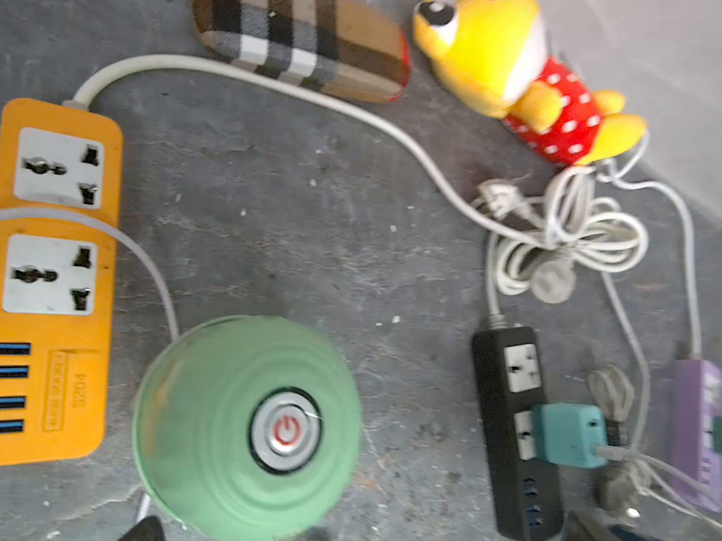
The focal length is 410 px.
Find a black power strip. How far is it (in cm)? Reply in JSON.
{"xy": [523, 478], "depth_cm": 32.2}
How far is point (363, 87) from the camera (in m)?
0.306
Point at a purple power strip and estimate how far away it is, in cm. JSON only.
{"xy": [694, 375], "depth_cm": 49.0}
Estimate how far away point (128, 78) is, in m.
0.250
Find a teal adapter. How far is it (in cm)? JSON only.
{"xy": [568, 425], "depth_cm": 30.3}
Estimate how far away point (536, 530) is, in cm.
31.9
